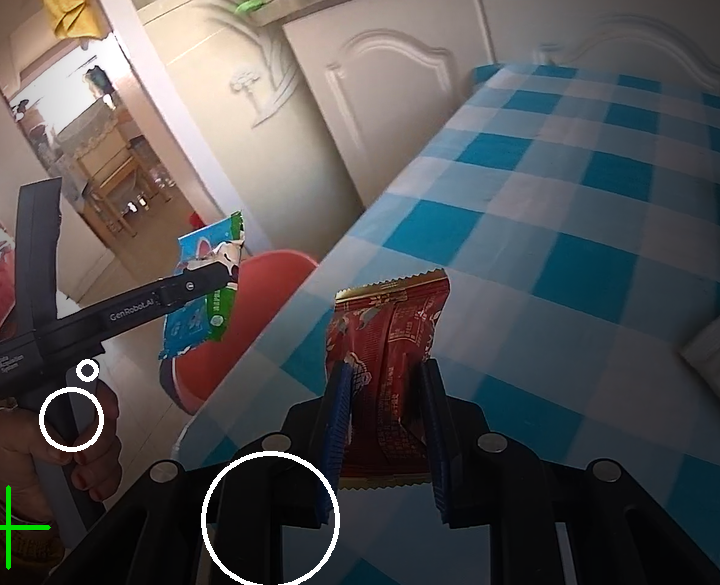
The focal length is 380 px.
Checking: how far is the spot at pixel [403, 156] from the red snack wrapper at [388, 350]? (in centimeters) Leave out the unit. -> 66.1
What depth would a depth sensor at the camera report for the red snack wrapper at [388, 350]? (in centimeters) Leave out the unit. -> 11.6
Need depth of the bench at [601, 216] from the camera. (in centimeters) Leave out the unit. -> 21.4
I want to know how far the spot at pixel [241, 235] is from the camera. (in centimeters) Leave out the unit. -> 28.4
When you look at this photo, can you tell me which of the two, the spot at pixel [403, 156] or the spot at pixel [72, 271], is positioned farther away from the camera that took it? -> spot at pixel [72, 271]
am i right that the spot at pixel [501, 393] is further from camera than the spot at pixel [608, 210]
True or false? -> False
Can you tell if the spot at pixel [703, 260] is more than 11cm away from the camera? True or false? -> True
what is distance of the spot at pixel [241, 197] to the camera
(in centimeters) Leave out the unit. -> 76.6
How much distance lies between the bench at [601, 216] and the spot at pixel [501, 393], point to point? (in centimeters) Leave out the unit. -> 14.5
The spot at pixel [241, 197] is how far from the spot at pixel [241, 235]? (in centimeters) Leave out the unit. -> 53.3
